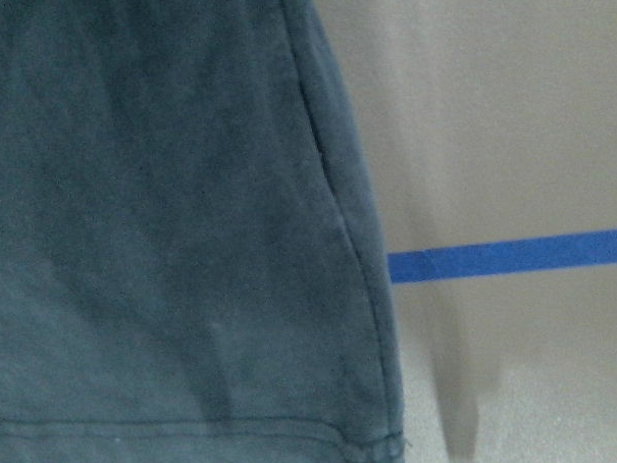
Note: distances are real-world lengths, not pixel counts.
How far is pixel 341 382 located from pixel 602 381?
80 millimetres

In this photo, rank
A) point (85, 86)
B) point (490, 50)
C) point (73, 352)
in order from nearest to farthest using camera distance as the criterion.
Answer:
1. point (490, 50)
2. point (85, 86)
3. point (73, 352)

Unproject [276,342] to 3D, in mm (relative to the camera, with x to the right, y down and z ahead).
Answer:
(-10, 36, 152)

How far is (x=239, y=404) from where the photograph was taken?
0.529ft

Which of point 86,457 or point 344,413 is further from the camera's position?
point 86,457

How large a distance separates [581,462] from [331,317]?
0.095 meters

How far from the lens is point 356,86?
13.3 cm

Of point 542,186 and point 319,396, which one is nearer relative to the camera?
point 542,186

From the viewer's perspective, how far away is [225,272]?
151 millimetres

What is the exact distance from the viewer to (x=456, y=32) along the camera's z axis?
0.125 meters

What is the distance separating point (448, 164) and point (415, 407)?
0.081 m

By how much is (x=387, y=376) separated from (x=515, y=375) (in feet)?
0.133

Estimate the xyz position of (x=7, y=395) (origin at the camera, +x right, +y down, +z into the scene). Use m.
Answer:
(-0.115, 0.062, 0.180)

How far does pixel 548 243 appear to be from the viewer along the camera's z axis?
13.5 cm

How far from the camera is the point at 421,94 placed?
5.15 inches

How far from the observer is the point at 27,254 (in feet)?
0.533

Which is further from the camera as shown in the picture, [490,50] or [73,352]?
[73,352]

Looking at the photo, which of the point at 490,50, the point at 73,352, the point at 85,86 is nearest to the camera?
the point at 490,50

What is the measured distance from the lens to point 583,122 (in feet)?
0.412

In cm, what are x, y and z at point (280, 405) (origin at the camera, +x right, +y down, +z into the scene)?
(-0.9, 5.9, 15.9)

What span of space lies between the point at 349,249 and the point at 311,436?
0.068 meters

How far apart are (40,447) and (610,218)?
215mm

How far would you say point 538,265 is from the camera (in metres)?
0.137
